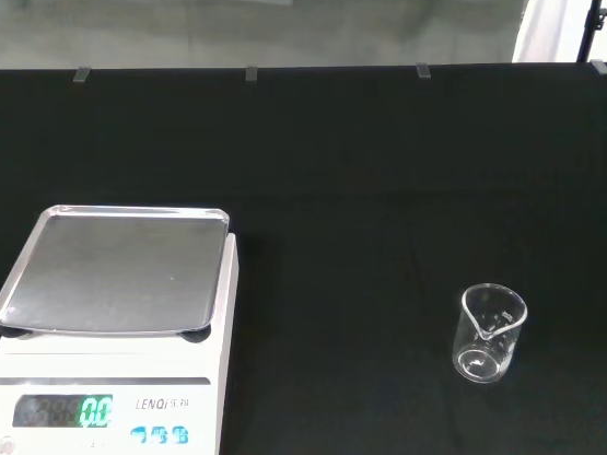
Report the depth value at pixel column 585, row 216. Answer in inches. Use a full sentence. In camera coordinates, pixel column 585, row 216 has a depth of 31.0in.
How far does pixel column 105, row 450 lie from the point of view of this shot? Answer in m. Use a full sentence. The distance from the camera to pixel column 105, row 450 is 0.521m.
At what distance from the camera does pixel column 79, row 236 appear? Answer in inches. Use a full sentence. Pixel column 79, row 236 has a depth from the camera of 25.2in.
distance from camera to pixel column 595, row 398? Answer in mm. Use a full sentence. Pixel column 595, row 398 appears at a camera distance of 599mm.
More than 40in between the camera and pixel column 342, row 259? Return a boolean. false
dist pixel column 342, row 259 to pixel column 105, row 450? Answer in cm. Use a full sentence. The distance of pixel column 342, row 259 from pixel column 105, row 450 is about 31.6cm.
